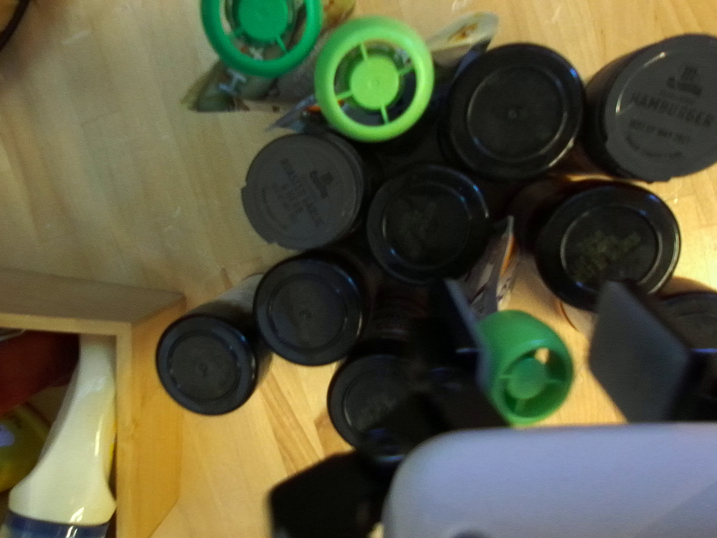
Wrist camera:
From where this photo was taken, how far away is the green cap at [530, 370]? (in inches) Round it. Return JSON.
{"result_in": 6}
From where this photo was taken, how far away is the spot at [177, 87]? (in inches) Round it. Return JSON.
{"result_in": 12}
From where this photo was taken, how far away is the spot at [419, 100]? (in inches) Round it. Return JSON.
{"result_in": 5}
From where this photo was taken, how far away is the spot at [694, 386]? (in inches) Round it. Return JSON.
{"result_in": 5}
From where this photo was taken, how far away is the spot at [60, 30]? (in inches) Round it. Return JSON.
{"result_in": 12}
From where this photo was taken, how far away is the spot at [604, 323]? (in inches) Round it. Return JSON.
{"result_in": 6}
